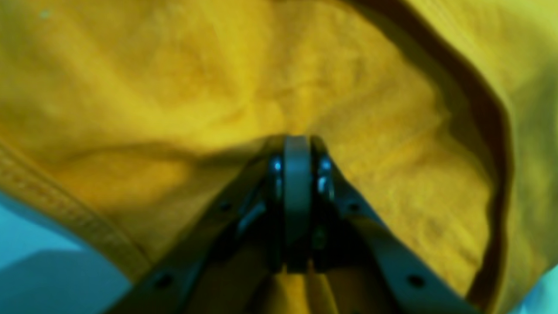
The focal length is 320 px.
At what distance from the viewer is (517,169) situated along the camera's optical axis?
0.481 ft

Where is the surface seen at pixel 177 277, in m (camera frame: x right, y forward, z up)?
(-0.020, 0.063, -0.024)

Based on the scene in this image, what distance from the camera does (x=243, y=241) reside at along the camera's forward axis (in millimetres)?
82

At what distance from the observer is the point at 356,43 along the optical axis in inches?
5.08

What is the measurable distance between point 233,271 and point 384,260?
37 mm

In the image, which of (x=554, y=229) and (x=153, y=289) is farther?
(x=554, y=229)

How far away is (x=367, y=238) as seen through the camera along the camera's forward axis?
71mm

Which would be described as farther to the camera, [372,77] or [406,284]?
[372,77]

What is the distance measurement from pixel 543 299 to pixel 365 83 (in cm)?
16.7

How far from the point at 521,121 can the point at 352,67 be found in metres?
0.092

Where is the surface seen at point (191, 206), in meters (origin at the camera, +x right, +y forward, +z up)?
(-0.030, 0.112, -0.018)

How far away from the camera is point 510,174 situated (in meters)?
0.147

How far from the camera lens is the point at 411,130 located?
14.0cm

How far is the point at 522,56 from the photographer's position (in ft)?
0.480

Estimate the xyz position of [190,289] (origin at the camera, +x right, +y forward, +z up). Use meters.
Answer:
(-0.017, 0.061, -0.026)

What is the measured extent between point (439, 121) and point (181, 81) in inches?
4.41

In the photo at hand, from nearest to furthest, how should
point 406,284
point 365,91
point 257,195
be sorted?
point 406,284, point 257,195, point 365,91

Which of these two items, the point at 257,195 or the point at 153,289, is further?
the point at 257,195

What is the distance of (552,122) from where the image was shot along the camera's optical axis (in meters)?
0.156

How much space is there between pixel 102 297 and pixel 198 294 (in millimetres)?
63

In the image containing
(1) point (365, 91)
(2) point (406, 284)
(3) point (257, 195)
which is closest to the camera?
(2) point (406, 284)

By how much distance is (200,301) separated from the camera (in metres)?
0.064

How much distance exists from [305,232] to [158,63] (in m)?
0.075
